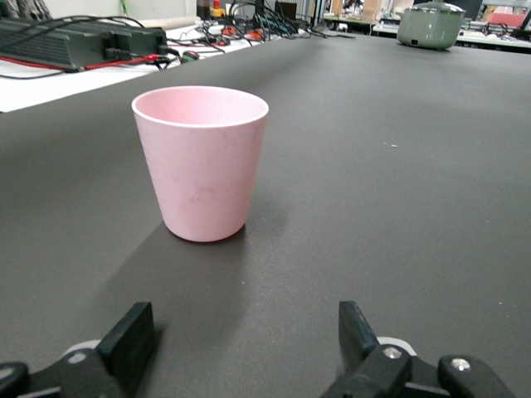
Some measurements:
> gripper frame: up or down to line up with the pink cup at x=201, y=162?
up
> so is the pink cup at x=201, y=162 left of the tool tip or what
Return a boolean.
true
